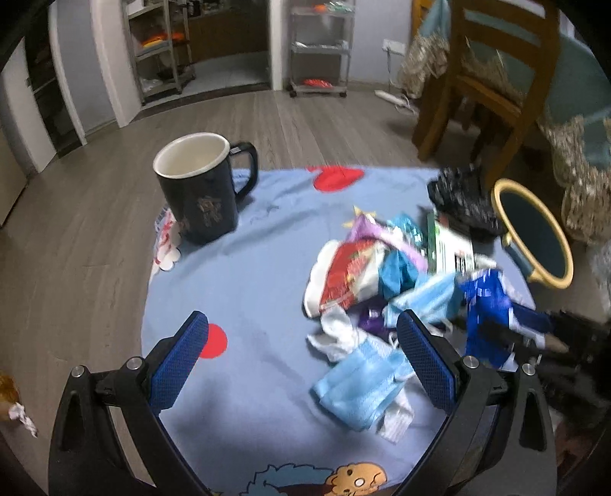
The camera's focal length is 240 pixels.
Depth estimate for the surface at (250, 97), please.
119.5 cm
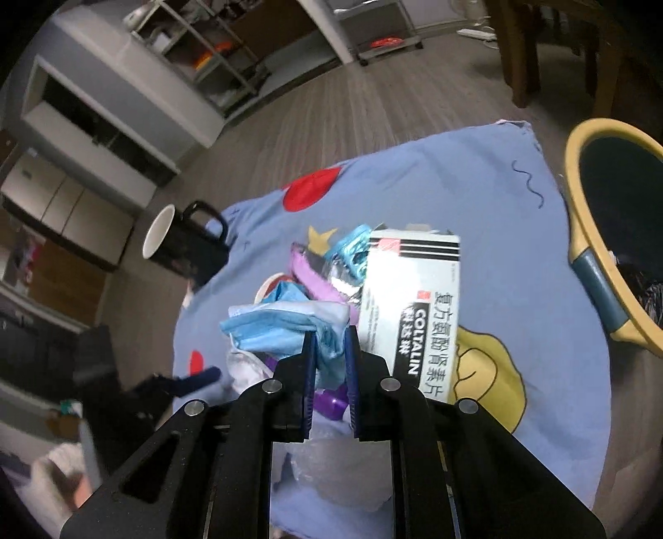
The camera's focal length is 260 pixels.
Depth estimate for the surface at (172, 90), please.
121.0 cm
